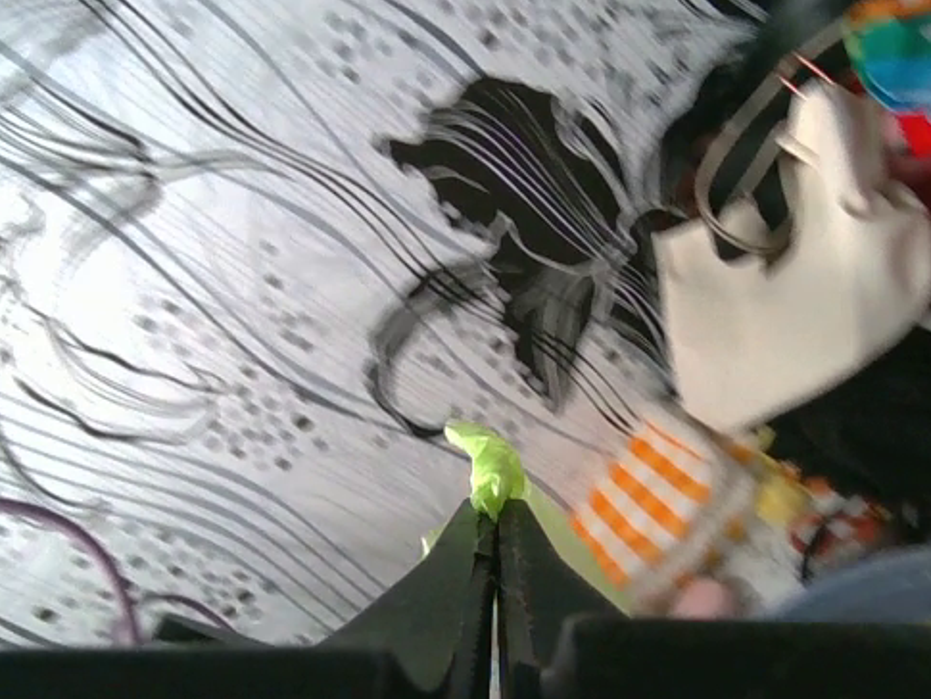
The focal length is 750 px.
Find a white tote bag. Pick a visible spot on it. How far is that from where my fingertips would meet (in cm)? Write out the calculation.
Where the fingertips would meet: at (492, 509), depth ≈ 14.9 cm
White tote bag: at (824, 290), depth ≈ 59.1 cm
Ahead = object depth − fingertip depth = 59.1 − 14.9 = 44.2 cm
Right of the fingertips ≈ 26.4 cm
Down from the fingertips ≈ -11.9 cm
Straight-line distance = √(ahead² + right² + down²) = √(44.2² + 26.4² + (-11.9)²) = 52.8 cm
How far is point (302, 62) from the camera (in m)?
0.630
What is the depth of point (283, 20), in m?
0.615
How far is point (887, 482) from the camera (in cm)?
55.2
